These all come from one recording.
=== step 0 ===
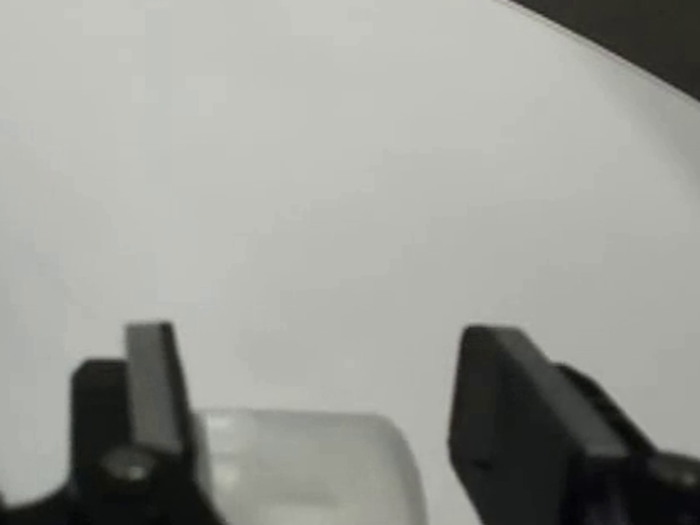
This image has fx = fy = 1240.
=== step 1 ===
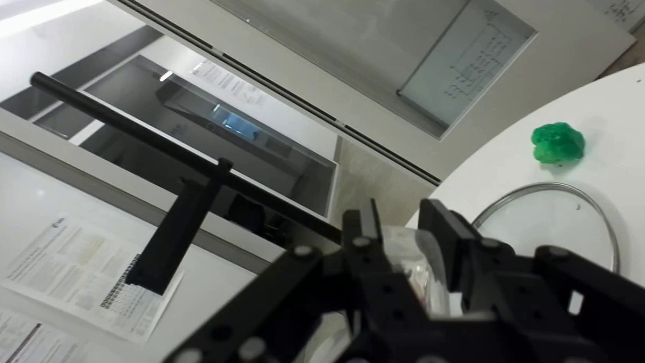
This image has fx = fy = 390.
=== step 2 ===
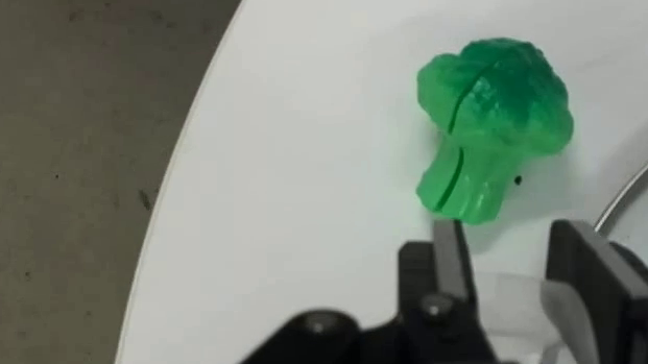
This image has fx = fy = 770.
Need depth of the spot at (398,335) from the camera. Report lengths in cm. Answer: 12.6 centimeters, roughly.
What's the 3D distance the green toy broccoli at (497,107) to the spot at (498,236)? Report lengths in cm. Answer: Approximately 6.8 centimeters.
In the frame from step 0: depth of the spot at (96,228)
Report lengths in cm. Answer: 24.5 centimeters.
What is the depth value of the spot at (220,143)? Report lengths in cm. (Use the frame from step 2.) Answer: Somewhere near 31.5 centimeters.
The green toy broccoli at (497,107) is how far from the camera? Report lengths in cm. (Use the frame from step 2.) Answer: Close to 23.1 centimeters.
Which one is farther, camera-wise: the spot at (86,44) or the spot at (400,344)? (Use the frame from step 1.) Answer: The spot at (86,44) is more distant.
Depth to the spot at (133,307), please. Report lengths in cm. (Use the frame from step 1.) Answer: 238.3 centimeters from the camera.
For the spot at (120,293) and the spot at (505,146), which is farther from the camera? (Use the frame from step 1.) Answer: It's the spot at (120,293).
